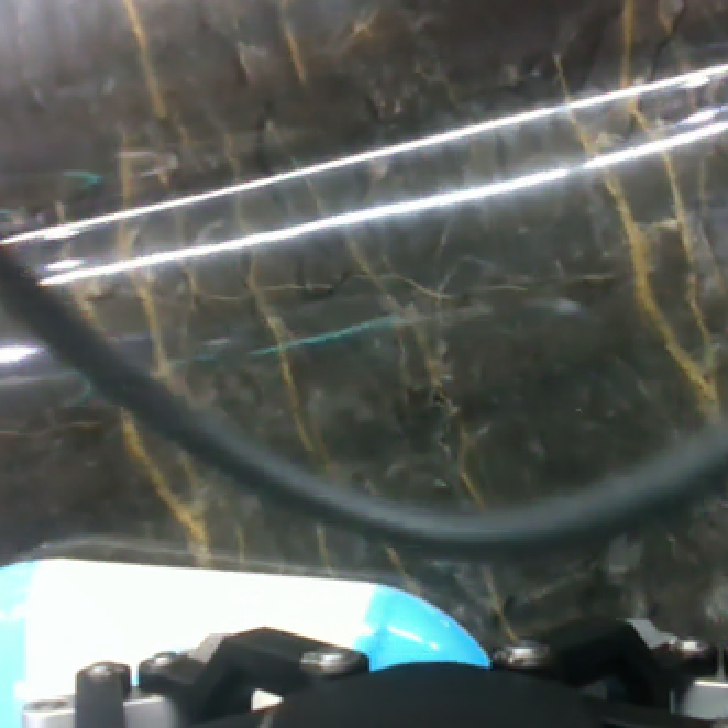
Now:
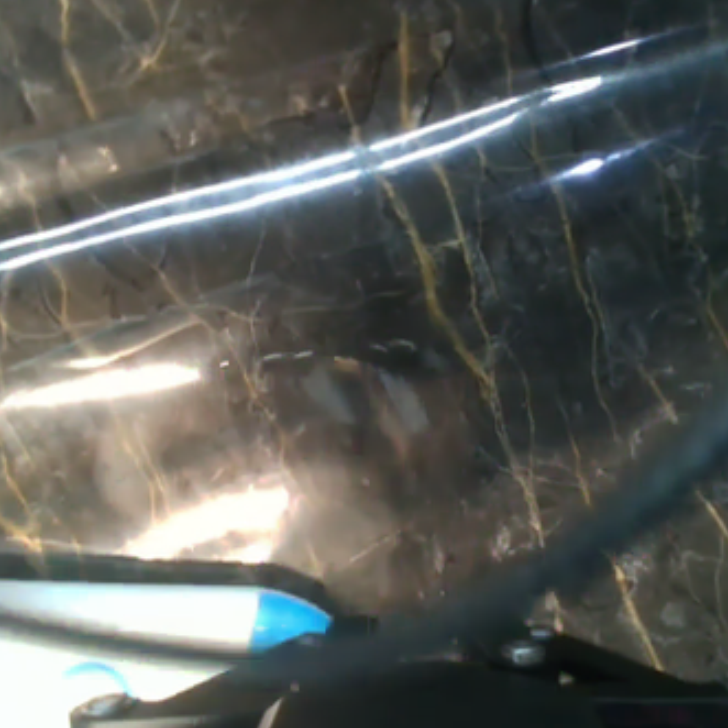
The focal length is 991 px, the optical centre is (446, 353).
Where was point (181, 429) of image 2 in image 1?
[357, 416]
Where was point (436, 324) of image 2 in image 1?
[646, 316]
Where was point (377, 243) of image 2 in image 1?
[583, 216]
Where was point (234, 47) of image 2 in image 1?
[448, 13]
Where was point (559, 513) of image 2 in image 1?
out of view
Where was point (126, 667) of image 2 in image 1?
hidden
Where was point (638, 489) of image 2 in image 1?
out of view
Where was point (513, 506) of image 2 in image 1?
out of view
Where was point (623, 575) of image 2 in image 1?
out of view
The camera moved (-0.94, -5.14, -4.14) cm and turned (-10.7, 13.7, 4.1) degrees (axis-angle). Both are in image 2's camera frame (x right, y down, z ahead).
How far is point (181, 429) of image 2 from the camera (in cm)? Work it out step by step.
Same point in image 1: (357, 416)
Lens distortion: small
Without the rotation = (357, 416) rotated by (10.7, -13.7, -4.1) degrees = (105, 243)
Shift in y = 243 − 429 = -186 px
Pixels from centre = 243 − 353 = -110 px
Depth = (focal length × move down − pixels from centre × move ahead) / shift = (991 × (-5.14) − (-110) × (-4.14)) / (-186) = (-5093.74 − 455.4) / (-186) = -5549.14 / (-186) = 29.8 cm
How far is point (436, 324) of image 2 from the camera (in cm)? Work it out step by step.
Same point in image 1: (646, 316)
Lens distortion: small
Without the rotation = (646, 316) rotated by (10.7, -13.7, -4.1) degrees = (398, 123)
Shift in y = 123 − 324 = -201 px
Pixels from centre = 123 − 353 = -230 px
Depth = (focal length × move down − pixels from centre × move ahead) / shift = (991 × (-5.14) − (-230) × (-4.14)) / (-201) = (-5093.74 − 952.2) / (-201) = -6045.94 / (-201) = 30.1 cm
